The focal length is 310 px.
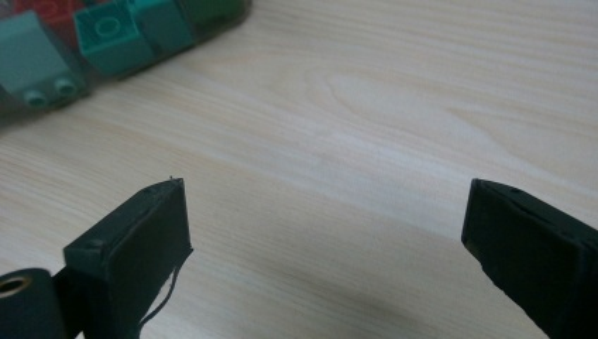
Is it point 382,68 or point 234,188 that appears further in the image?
point 382,68

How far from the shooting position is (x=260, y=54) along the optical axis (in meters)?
0.189

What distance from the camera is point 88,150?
16.7 centimetres

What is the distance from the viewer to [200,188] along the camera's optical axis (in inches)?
6.06

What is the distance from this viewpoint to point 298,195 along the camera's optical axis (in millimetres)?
150

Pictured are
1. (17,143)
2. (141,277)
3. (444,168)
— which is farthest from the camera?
(17,143)

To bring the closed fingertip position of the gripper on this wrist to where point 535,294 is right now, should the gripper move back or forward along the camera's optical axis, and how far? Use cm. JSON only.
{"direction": "back", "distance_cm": 4.4}

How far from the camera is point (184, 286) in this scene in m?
0.135

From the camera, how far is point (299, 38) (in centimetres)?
19.2

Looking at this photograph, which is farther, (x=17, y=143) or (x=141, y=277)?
(x=17, y=143)

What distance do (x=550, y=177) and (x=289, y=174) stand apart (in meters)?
0.126

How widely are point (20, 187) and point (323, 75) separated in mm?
174

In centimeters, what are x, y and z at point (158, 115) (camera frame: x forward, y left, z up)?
(17.4, 8.0, 3.1)

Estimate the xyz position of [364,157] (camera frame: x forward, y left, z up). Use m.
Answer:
(0.156, -0.034, 0.006)

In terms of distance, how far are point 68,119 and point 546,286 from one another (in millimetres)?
224

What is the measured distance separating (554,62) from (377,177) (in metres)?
0.127

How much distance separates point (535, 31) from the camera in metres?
0.184

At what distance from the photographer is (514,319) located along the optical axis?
0.123 m

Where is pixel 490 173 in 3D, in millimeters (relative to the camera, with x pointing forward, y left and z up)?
(149, -94, -2)

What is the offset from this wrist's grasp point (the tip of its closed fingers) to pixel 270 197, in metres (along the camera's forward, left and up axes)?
(0.038, 0.023, -0.007)

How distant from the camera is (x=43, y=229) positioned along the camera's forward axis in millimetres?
150

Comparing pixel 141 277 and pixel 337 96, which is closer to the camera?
pixel 141 277

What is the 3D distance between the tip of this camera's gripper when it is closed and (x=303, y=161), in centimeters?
4.6

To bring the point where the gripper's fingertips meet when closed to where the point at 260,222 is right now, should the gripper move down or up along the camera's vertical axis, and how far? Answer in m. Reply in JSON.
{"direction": "down", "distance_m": 0.019}

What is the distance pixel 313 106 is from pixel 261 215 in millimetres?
67

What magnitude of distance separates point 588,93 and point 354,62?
0.126 metres

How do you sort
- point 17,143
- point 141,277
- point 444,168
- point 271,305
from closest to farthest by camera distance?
point 141,277, point 271,305, point 444,168, point 17,143
